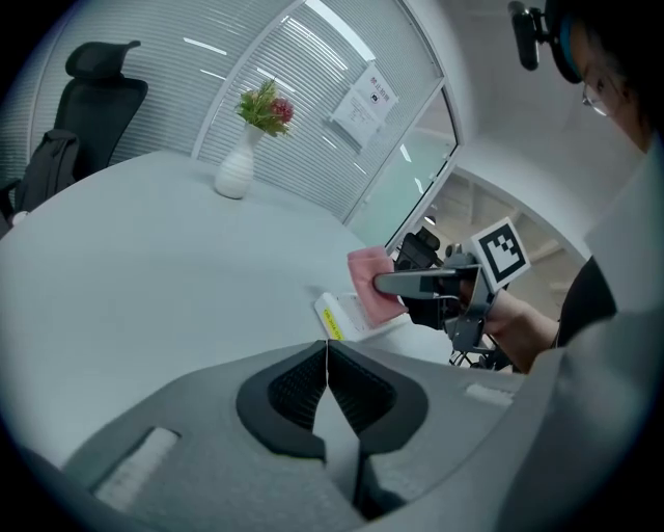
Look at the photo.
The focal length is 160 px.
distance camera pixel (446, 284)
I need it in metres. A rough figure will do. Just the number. 0.16
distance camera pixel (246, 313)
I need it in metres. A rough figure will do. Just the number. 0.16
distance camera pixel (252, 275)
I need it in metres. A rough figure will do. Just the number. 0.22
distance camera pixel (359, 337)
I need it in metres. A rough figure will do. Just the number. 0.19
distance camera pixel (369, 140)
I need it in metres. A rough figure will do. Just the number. 0.92
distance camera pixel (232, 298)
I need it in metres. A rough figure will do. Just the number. 0.17
